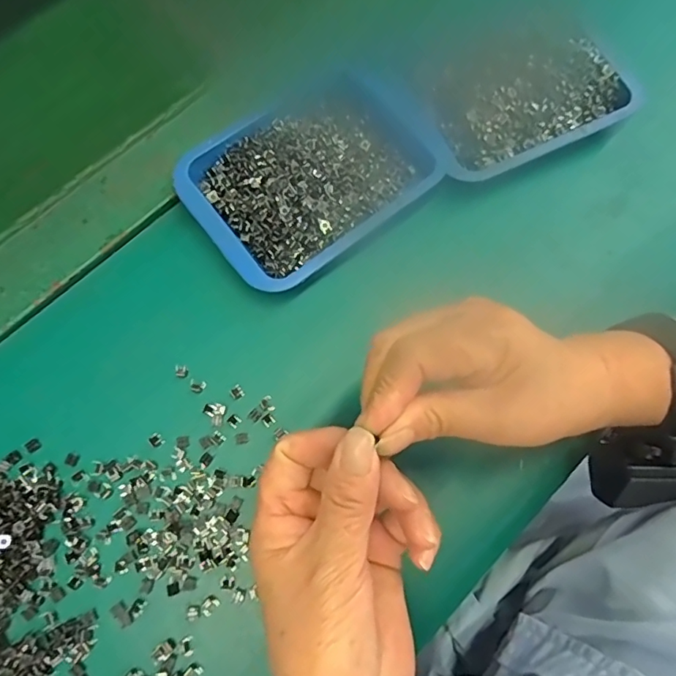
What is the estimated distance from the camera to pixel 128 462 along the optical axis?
0.303 metres

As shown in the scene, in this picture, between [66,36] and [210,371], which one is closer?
[210,371]

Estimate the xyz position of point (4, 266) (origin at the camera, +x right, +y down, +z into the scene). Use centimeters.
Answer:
(-21.6, -4.6, 33.4)

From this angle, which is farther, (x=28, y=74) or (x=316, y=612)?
(x=28, y=74)

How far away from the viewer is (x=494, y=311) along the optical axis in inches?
8.42

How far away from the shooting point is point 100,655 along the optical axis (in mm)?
276

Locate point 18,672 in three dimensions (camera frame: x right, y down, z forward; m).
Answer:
(-0.164, 0.172, 0.266)

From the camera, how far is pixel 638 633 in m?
0.224

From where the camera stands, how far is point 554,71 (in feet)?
1.142

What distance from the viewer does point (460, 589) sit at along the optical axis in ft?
1.026

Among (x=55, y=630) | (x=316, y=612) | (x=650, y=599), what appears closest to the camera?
(x=316, y=612)

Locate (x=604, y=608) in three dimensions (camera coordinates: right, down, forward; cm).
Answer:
(12.9, 13.1, 25.0)

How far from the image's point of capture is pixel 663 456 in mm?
255

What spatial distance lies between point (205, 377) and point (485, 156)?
233 millimetres

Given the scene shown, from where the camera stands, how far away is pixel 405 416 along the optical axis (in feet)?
0.713

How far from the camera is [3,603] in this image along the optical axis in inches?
10.93

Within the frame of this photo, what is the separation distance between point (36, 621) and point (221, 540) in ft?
0.343

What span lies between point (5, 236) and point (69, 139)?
106 millimetres

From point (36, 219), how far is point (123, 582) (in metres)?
0.240

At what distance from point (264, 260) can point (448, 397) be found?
0.166 metres

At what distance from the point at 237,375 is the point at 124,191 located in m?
0.150

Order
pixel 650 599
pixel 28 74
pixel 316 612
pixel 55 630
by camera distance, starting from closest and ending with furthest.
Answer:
pixel 316 612
pixel 650 599
pixel 55 630
pixel 28 74
